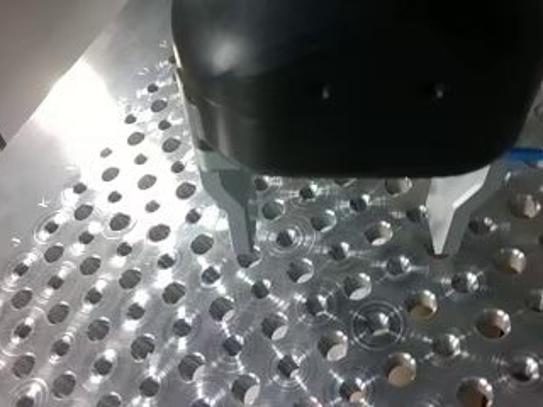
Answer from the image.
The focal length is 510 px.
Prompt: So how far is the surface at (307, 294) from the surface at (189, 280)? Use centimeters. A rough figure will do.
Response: 4 centimeters.

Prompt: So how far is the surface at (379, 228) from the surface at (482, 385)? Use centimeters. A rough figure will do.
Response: 6 centimeters.

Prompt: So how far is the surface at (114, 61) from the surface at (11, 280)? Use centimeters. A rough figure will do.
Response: 12 centimeters.

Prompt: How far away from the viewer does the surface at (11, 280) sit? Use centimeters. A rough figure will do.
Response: 21 centimeters.

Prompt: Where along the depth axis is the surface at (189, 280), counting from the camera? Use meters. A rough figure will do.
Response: 0.18 meters.

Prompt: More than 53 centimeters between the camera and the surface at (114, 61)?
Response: No.

